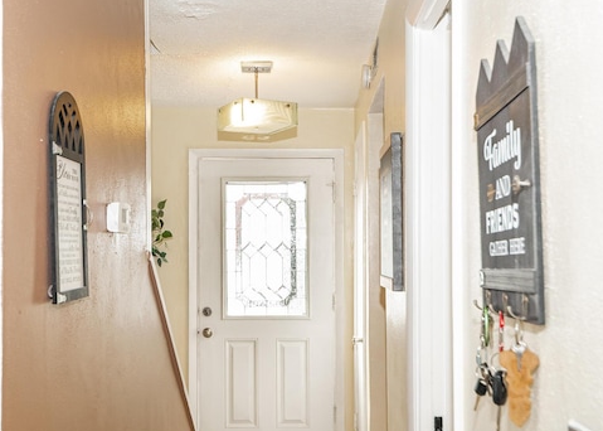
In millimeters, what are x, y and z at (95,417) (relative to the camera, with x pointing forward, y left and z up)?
(1846, 550, -539)

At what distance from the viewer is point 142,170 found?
101 inches

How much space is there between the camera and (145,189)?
8.57ft

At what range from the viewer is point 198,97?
4.41 metres

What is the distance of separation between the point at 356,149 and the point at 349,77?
0.65 metres

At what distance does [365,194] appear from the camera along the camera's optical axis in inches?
156

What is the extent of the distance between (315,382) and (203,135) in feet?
5.98

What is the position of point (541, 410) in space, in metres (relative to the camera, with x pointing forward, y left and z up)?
(0.97, -0.33, -0.27)

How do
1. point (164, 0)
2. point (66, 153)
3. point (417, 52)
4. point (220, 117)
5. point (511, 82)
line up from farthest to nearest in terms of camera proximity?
point (220, 117) > point (164, 0) > point (417, 52) > point (66, 153) > point (511, 82)

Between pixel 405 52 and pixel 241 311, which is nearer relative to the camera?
pixel 405 52

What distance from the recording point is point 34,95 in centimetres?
147

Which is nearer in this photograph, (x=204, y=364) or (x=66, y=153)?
(x=66, y=153)

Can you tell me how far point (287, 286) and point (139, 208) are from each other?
2.34 metres

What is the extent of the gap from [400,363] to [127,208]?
1072mm

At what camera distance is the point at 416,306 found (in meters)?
2.05

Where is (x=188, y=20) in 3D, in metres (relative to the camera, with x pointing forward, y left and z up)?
(3.00, 0.48, 0.83)

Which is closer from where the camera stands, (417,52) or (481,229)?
(481,229)

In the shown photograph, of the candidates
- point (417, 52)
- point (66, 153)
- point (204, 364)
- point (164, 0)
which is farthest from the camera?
point (204, 364)

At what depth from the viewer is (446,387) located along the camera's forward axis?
6.82 feet

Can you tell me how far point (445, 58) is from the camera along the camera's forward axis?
205 cm

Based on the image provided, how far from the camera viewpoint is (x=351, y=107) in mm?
4806

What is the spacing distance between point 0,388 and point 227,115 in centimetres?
220

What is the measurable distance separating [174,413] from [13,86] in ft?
6.30
